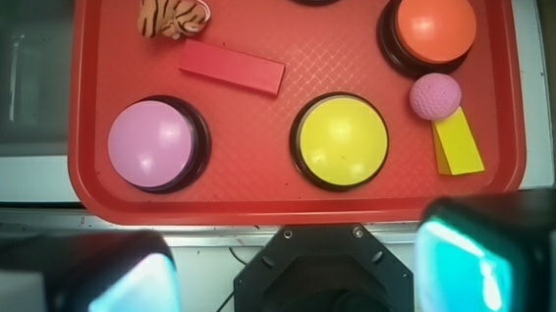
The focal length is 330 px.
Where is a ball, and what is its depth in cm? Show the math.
Position in the image: (434, 97)
Edge pixels: (417, 114), (453, 78)
Span in the image = √((453 − 417)² + (114 − 78)²) = 51 px
Physical span ≈ 4.2 cm
Distance = focal length × physical span / span in the image = 330 × 4.2 / 51 = 27.2 cm
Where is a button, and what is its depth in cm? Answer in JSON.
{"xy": [152, 144], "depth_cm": 25.6}
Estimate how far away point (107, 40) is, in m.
0.297
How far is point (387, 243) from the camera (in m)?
0.287
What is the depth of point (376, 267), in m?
0.267
